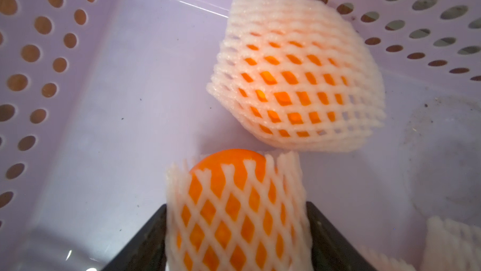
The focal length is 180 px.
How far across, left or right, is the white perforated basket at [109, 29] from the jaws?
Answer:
left: 92 millimetres
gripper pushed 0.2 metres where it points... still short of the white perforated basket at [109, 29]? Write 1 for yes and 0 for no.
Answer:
0
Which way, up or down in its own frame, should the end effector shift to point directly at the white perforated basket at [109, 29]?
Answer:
up
